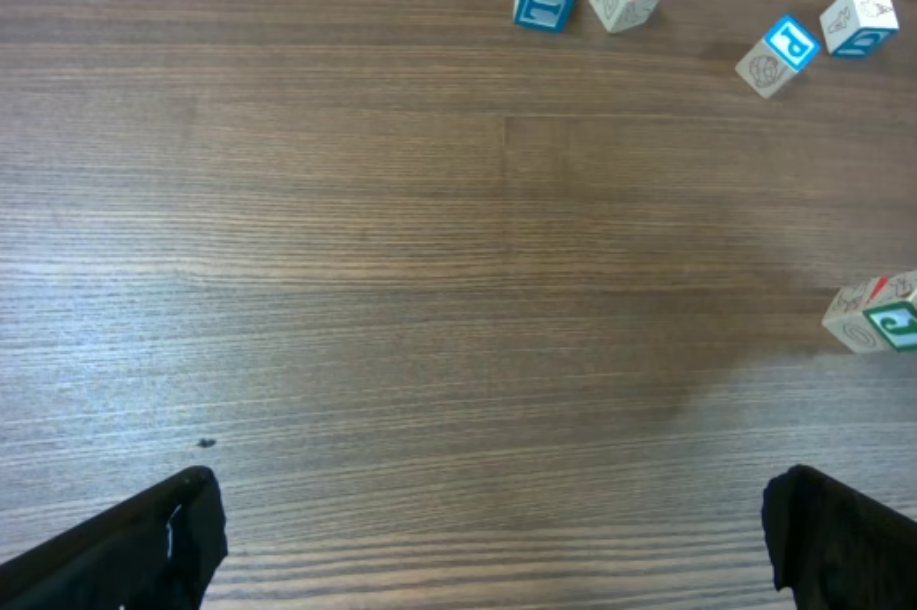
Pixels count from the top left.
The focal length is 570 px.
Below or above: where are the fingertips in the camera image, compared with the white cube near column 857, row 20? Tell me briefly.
In the camera image, the fingertips are below the white cube near column 857, row 20.
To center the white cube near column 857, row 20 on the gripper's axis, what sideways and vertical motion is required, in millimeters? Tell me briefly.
It's 227 millimeters to the right and 70 millimeters up.
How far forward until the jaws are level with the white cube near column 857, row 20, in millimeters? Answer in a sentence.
Depth-wise, along the approach, the white cube near column 857, row 20 lies in front of the fingers by 333 millimeters.
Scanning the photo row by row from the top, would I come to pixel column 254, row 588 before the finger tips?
No.
